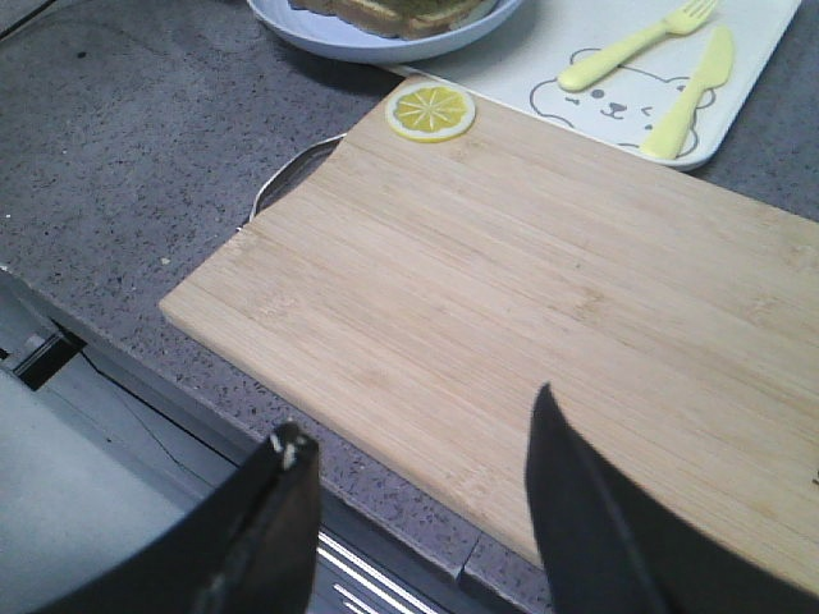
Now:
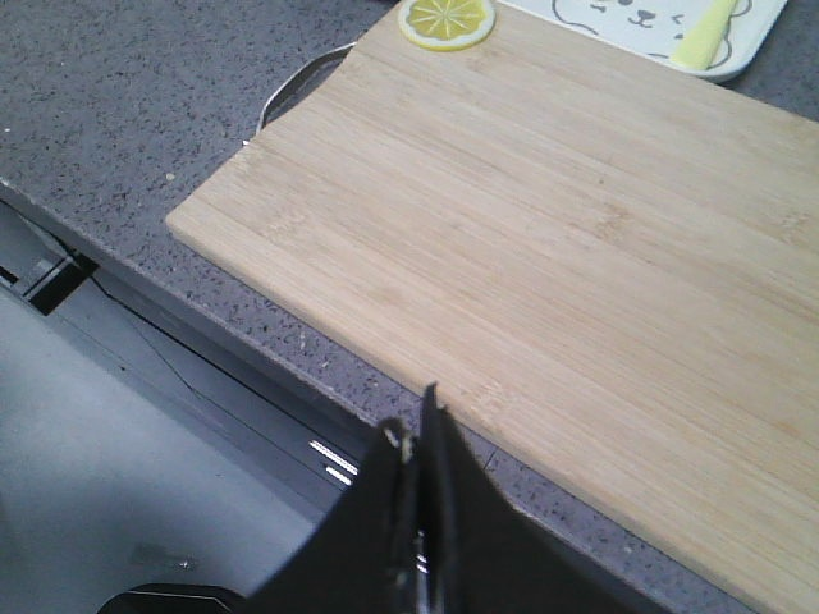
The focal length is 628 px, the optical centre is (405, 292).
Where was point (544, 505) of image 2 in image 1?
[530, 592]
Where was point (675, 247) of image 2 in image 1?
[650, 329]
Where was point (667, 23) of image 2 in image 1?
[637, 115]
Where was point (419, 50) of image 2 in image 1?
[404, 141]
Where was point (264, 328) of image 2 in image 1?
[252, 410]
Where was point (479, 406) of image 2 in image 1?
[464, 490]
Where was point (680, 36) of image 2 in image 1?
[649, 127]
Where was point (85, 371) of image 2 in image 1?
[70, 443]
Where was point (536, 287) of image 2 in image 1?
[518, 369]
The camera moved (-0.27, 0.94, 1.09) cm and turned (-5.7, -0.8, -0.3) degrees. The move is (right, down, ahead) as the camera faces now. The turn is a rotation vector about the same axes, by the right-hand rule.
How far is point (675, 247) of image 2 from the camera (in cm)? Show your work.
Same point in image 1: (650, 329)
Lens distortion: small
With the camera's turn undone = (650, 329) rotated by (5.7, 0.8, 0.3) degrees = (660, 268)
Parallax in y = 268 − 247 = 21 px
Pixels from centre = 268 − 292 = -24 px
Depth = (focal length × move down − pixels from centre × move ahead) / parallax = (628 × 0.94 − (-24) × 1.09) / 21 = (590.32 − (-26.16)) / 21 = 616.48 / 21 = 29.4 cm
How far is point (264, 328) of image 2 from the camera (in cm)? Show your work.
Same point in image 1: (252, 410)
Lens distortion: small
With the camera's turn undone = (252, 410) rotated by (5.7, 0.8, 0.3) degrees = (263, 345)
Parallax in y = 345 − 328 = 17 px
Pixels from centre = 345 − 292 = 53 px
Depth = (focal length × move down − pixels from centre × move ahead) / parallax = (628 × 0.94 − 53 × 1.09) / 17 = (590.32 − 57.77) / 17 = 532.55 / 17 = 31.3 cm
